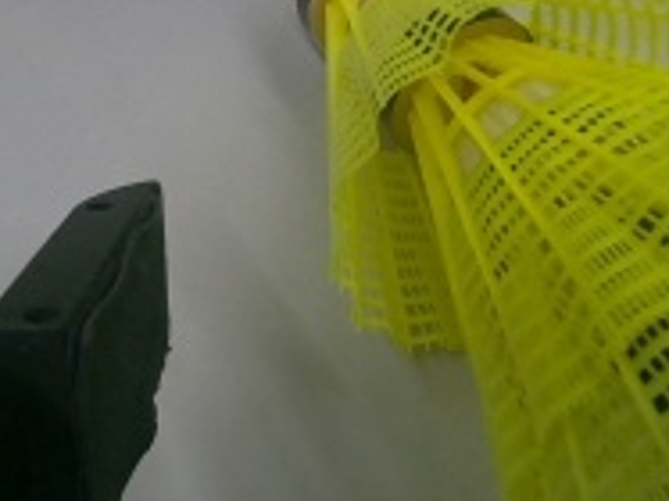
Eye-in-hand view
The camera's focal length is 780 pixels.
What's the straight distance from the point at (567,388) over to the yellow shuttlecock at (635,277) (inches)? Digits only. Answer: 0.5
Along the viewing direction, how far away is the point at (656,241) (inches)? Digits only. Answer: 2.7
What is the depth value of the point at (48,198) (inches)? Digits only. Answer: 5.4
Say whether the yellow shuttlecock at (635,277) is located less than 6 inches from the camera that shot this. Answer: Yes.
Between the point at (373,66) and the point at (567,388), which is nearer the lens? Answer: point at (567,388)
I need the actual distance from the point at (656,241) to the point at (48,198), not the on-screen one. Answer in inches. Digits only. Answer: 4.1
